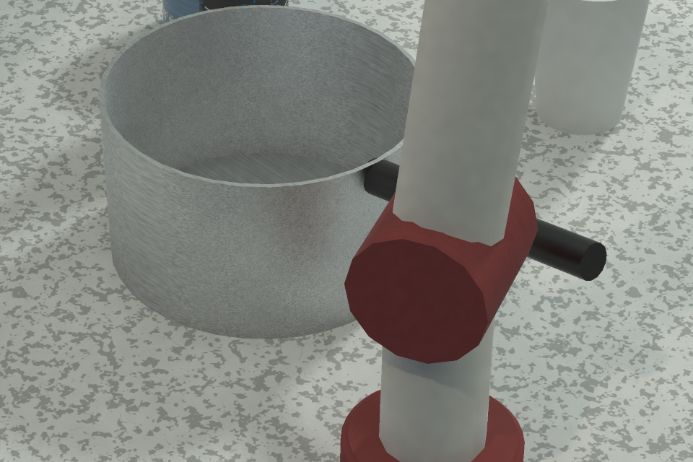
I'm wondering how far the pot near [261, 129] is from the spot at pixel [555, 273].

Taking depth into account, the spot at pixel [555, 273] and the pot near [261, 129] are 0.22 metres apart.

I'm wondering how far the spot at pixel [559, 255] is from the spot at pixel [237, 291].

Taking depth into account, the spot at pixel [237, 291] and the spot at pixel [559, 255] are 0.22 metres apart.

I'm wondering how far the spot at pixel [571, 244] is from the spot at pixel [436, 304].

Taking depth into account, the spot at pixel [436, 304] and the spot at pixel [571, 244] are 0.11 metres apart.

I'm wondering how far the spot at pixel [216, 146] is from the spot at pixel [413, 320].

Taking depth into account, the spot at pixel [413, 320] and the spot at pixel [216, 146] are 0.39 metres apart.

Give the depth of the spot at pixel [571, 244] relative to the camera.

The photo places the spot at pixel [571, 244] at a depth of 1.32 metres.

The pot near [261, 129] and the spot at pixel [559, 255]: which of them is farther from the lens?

Of the pot near [261, 129] and the spot at pixel [559, 255], the more remote from the camera is the pot near [261, 129].

